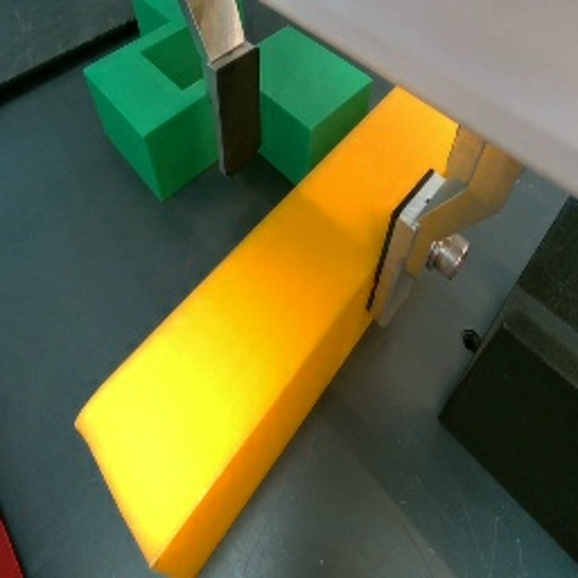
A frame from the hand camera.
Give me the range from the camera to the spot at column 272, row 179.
About 18.6 cm
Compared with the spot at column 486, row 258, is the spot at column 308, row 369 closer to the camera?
Yes
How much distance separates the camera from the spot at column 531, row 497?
About 10.8 cm
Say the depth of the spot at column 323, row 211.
About 13.2 cm
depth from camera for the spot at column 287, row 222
About 13.0 cm
